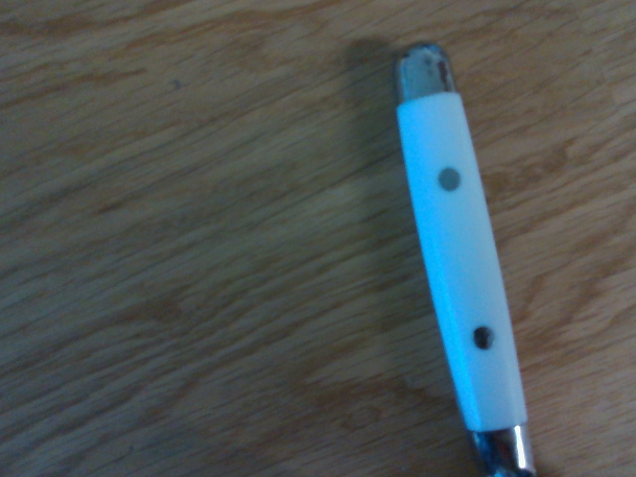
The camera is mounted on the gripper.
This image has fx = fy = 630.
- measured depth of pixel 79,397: 5.1in
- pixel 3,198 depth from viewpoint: 5.2in
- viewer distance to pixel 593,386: 5.3in
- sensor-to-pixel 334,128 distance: 5.3in
